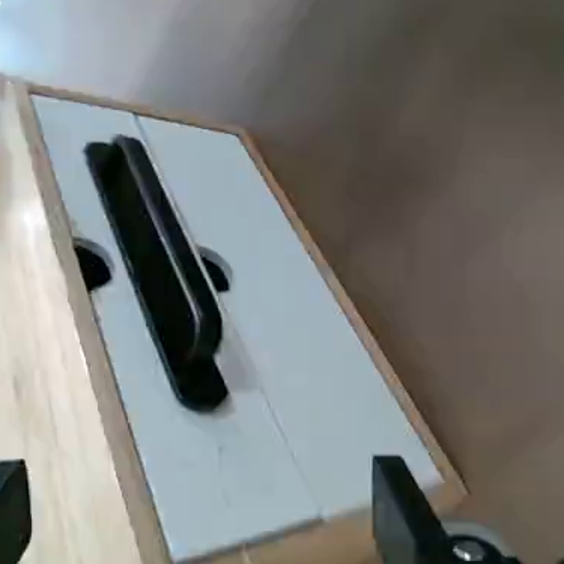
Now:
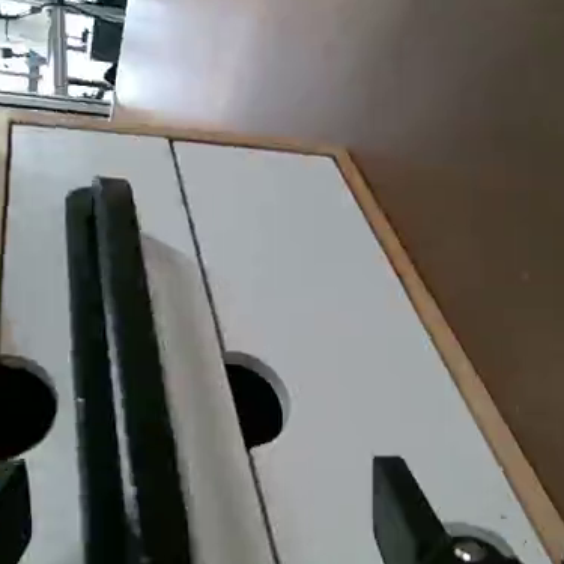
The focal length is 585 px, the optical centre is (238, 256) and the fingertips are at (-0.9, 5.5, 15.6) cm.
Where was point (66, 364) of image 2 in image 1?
[114, 245]
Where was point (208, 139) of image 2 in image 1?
[159, 116]
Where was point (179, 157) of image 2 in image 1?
[144, 127]
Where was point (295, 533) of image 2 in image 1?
[252, 335]
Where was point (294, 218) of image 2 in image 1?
[219, 172]
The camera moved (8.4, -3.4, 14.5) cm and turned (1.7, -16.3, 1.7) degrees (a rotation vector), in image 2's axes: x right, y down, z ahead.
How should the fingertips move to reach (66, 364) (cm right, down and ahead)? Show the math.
Same point in image 1: (114, 245)
Lens distortion: small
Without the rotation = (114, 245) rotated by (-1.7, 16.3, -1.7) degrees = (282, 264)
Parallax in x = 282 − 66 = 216 px
Pixels from centre = 282 − 238 = 44 px
Depth = (focal length × move right − pixels from centre × move ahead) / parallax = (585 × 8.4 − 44 × 14.5) / 216 = (4914 − 638) / 216 = 4276 / 216 = 19.8 cm
Right of the camera = (x − centre x) × depth / focal length = (66 − 238) × 19.8 / 585 = -5.8 cm
Down from the camera = (y − centre y) × depth / focal length = (364 − 256) × 19.8 / 585 = 3.7 cm
Offset = (right, down, depth) − fingertips = (-5.8, 3.7, 19.8) − (-0.9, 5.5, 15.6) = (-4.9, -1.8, 4.2) cm
Is that point where the fingertips would close? no
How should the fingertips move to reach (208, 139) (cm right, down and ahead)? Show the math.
Same point in image 1: (159, 116)
Lens distortion: small
Without the rotation = (159, 116) rotated by (-1.7, 16.3, -1.7) degrees = (323, 134)
Parallax in x = 323 − 208 = 115 px
Pixels from centre = 323 − 238 = 85 px
Depth = (focal length × move right − pixels from centre × move ahead) / parallax = (585 × 8.4 − 85 × 14.5) / 115 = (4914 − 1232.5) / 115 = 3681.5 / 115 = 32.0 cm
Right of the camera = (x − centre x) × depth / focal length = (208 − 238) × 32.0 / 585 = -1.6 cm
Down from the camera = (y − centre y) × depth / focal length = (139 − 256) × 32.0 / 585 = -6.4 cm
Offset = (right, down, depth) − fingertips = (-1.6, -6.4, 32.0) − (-0.9, 5.5, 15.6) = (-0.7, -11.9, 16.4) cm
Is that point where the fingertips would close? no
